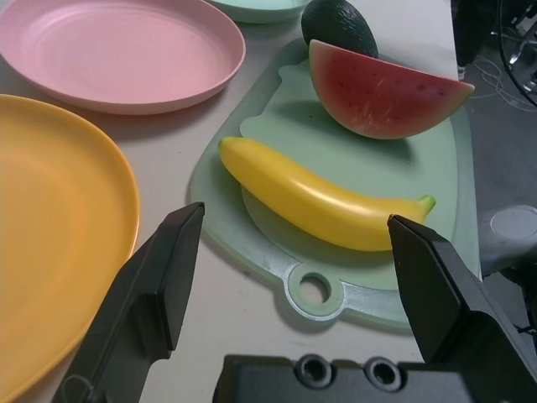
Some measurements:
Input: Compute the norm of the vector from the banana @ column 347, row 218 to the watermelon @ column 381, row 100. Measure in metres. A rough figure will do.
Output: 0.13 m.
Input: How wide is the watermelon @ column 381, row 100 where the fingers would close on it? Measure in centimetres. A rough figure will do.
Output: 6 cm.
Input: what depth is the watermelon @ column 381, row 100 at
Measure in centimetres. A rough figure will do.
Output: 29 cm.
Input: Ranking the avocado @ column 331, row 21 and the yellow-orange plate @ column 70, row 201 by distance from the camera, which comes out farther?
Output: The avocado.
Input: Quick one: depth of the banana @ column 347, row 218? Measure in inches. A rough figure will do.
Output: 8 in.
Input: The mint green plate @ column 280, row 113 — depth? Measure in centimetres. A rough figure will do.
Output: 30 cm.
